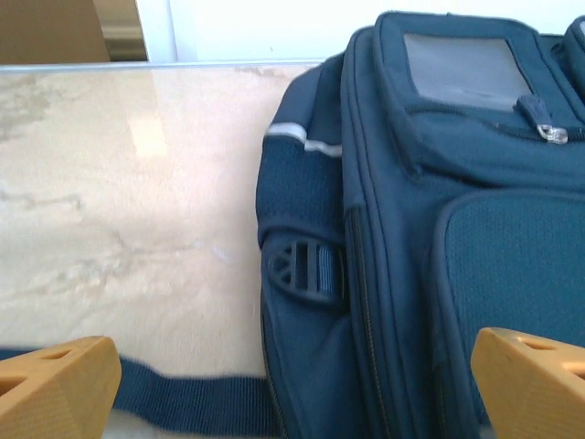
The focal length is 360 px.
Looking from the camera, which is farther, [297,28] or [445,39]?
[297,28]

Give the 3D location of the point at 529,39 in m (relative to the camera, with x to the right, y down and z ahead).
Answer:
(0.171, -0.126, 0.250)

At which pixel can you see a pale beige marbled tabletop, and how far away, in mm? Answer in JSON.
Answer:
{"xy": [128, 202], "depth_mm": 234}

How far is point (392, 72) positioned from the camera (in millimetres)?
215

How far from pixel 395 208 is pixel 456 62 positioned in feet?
0.447

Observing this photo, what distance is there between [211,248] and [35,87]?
0.266 m

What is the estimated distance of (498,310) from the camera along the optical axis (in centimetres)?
12.6

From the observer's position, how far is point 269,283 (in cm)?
16.2

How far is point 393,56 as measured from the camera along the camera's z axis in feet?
0.746

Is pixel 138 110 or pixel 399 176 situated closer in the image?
pixel 399 176

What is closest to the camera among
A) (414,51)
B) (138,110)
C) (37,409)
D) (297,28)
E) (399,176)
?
(37,409)

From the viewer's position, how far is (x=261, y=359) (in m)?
0.167

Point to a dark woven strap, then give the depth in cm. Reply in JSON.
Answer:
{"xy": [192, 401], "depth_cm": 15.1}

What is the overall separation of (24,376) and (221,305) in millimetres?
117

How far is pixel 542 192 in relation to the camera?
15.8 centimetres

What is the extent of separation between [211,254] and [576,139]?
0.699 ft

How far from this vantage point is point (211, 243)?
0.215 meters

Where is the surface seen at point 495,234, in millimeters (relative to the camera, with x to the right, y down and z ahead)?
(84, 7, 143)

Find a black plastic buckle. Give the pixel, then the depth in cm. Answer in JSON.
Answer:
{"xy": [300, 273], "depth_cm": 16.4}

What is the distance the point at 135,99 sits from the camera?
327 mm
